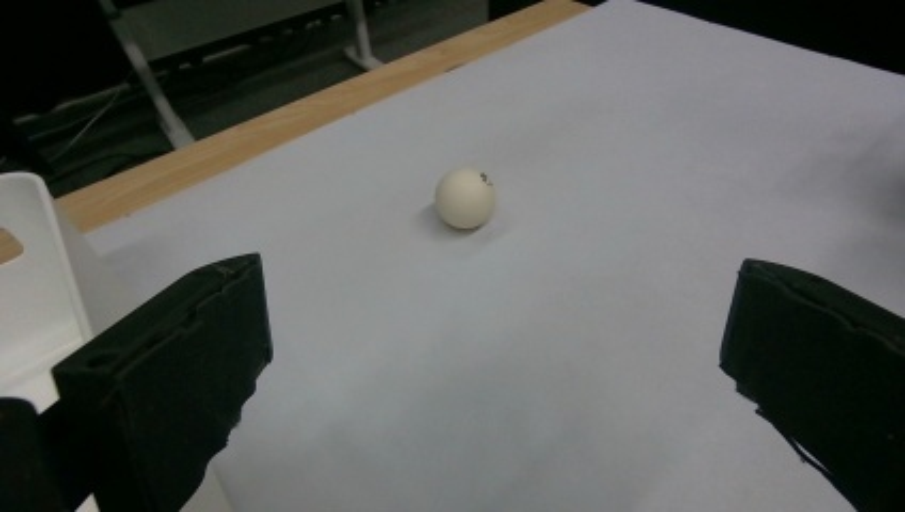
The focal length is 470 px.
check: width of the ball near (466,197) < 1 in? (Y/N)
N
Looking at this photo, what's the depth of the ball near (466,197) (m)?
0.292 m
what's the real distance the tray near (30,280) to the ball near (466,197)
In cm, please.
24.5 cm
